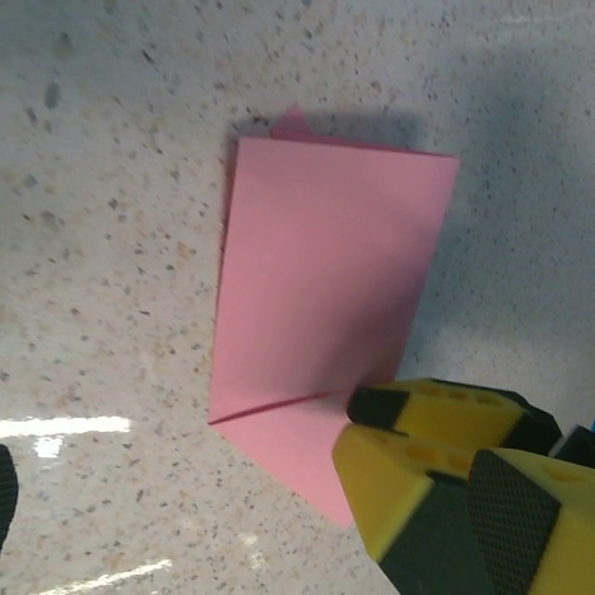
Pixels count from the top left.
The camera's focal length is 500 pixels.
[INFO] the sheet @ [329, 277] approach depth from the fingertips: 10 centimetres.
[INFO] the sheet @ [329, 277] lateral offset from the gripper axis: Right: 3 centimetres.
